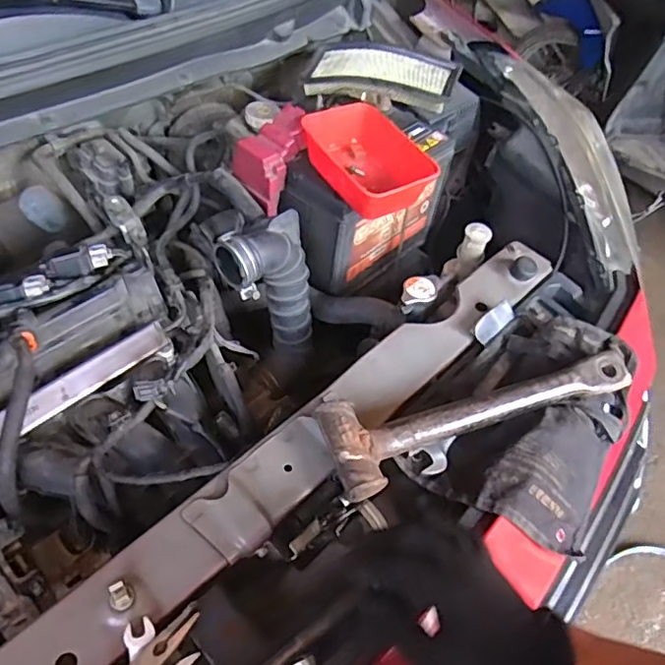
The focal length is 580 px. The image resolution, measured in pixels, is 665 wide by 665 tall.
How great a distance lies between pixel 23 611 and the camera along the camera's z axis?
56.6 centimetres

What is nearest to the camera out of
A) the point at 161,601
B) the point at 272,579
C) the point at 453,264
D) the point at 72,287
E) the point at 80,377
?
the point at 161,601

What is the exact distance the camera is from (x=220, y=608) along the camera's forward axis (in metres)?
0.474

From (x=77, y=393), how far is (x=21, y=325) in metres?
0.105

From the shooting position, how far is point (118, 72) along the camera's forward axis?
0.691 metres

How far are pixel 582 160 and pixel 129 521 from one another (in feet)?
2.675

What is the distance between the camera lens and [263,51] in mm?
911

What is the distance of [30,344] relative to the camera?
0.651 m

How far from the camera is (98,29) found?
0.687 meters

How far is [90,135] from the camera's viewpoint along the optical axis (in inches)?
33.70

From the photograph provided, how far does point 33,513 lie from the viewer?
0.627 m

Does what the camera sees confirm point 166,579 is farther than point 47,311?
No

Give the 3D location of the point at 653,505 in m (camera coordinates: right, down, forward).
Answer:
(0.813, 0.437, 1.463)

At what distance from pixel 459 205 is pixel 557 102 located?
225 mm

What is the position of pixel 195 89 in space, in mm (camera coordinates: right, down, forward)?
(-231, -410, 972)

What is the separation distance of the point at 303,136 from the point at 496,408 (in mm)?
425

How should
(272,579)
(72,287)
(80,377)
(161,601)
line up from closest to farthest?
(161,601), (272,579), (80,377), (72,287)

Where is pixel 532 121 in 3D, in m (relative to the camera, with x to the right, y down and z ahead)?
(0.321, -0.339, 0.927)

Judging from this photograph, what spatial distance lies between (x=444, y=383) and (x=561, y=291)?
241mm

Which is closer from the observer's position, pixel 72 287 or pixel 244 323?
pixel 72 287

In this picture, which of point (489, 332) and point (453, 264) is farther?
point (453, 264)

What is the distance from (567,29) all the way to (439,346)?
195.2 cm

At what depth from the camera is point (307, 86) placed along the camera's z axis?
0.943 metres
